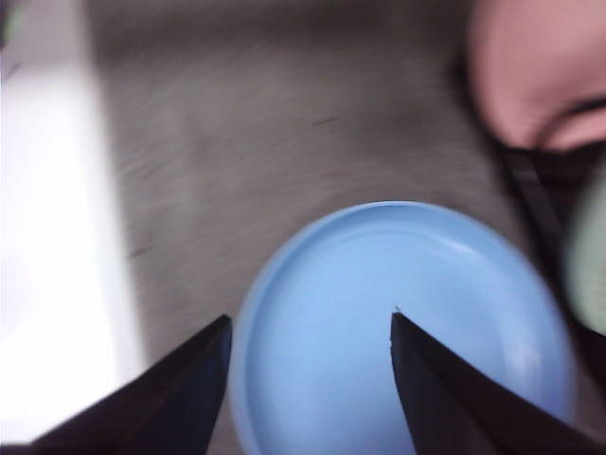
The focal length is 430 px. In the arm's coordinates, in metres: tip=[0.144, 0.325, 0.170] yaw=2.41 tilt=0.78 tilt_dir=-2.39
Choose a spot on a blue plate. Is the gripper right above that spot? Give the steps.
Blue plate: at (312, 386)
Going straight down, the gripper lands at: (288, 370)
Gap right in the image ≈ 0.014 m
Gap up in the image ≈ -0.009 m
Image right, in the arm's axes = (cos(yaw), sin(yaw)) = (cos(2.41), sin(2.41)) = (-0.744, 0.668)
Image up, in the arm's axes = (-sin(yaw), cos(yaw)) = (-0.668, -0.744)
Move = gap right × image right + gap up × image up = 0.014 × (-0.744, 0.668) + (-0.009) × (-0.668, -0.744) = (-0.004, 0.016) m
Target = tip + move = (0.144, 0.325) + (-0.004, 0.016) = (0.140, 0.341) m
Length of the move = √((-0.004)² + 0.016²) = 0.016 m
Lined up (within 0.02 m)? 0.016 < 0.02, so yes
